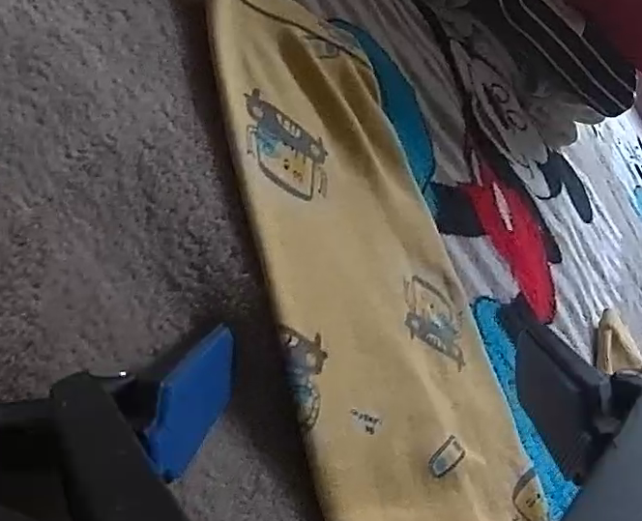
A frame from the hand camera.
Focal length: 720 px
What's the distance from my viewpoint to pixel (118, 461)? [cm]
7.9

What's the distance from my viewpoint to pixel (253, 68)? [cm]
19.7

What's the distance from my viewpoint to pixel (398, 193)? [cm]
24.0

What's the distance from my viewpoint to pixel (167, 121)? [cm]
16.8

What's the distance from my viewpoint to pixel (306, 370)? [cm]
16.5

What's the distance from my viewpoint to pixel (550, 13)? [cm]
39.9

